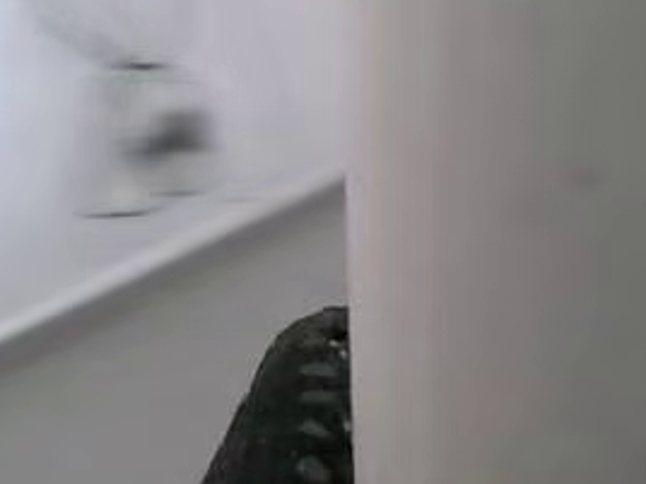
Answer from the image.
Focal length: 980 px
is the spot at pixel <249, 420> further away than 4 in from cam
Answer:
no
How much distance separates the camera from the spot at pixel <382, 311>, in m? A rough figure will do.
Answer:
0.06 m
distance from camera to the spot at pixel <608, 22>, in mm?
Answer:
50 mm
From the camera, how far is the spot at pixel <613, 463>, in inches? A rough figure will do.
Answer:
2 in
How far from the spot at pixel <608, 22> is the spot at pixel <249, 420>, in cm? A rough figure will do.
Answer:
4 cm
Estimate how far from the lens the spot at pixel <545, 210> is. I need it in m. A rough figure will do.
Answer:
0.05 m
